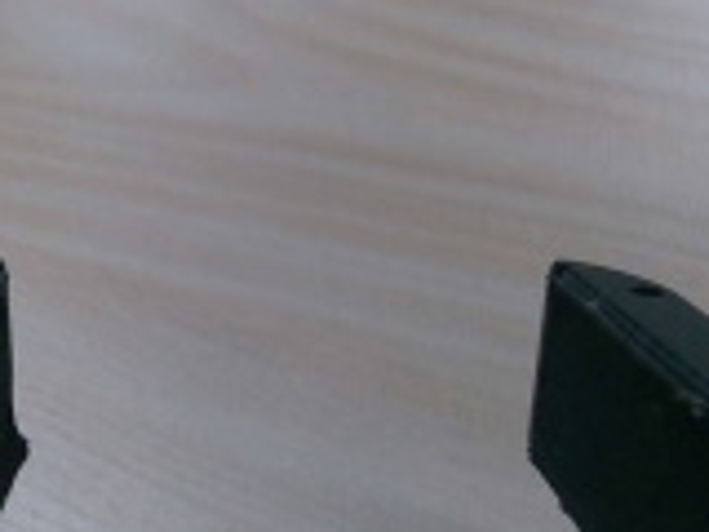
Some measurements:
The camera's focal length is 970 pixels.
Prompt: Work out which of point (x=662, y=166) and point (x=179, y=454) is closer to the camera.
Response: Point (x=179, y=454)

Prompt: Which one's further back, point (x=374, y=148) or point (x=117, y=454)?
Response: Point (x=374, y=148)

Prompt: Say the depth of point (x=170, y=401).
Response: 147 mm

